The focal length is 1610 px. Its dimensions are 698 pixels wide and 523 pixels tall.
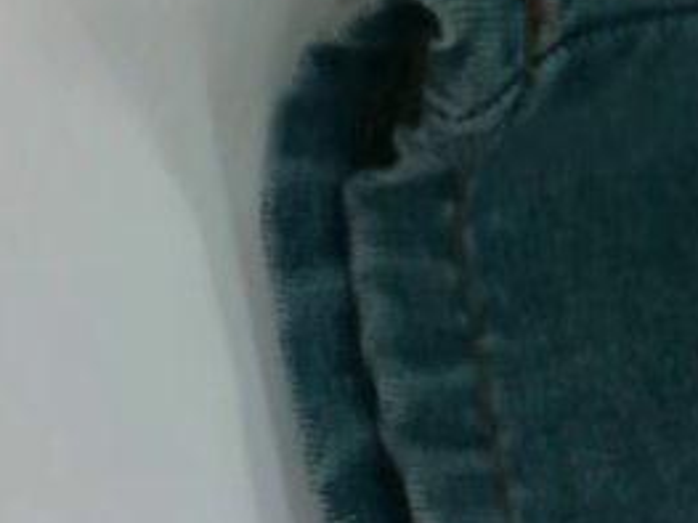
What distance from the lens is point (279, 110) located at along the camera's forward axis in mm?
190

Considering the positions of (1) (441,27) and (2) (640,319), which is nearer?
(1) (441,27)

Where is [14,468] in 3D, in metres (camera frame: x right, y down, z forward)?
(-0.036, 0.023, 0.179)

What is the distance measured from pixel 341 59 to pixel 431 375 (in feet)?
0.132

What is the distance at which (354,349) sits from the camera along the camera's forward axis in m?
0.197

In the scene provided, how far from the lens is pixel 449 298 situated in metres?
0.201

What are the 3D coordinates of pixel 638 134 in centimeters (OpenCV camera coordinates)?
(3.9, -1.7, 21.4)

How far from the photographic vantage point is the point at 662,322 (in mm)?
213

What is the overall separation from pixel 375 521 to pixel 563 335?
0.036 m

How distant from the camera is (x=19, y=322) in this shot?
0.183 m

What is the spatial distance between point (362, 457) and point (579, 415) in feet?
0.099

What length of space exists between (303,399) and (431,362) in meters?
0.017

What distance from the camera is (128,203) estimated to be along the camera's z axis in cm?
19.2

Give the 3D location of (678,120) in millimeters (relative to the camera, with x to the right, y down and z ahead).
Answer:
(44, -19, 216)

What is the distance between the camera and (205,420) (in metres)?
0.188

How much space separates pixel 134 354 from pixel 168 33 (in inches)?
1.59

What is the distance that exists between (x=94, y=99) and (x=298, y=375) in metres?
0.041

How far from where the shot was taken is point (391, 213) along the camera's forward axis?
0.196 metres

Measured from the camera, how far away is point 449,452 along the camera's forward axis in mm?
197
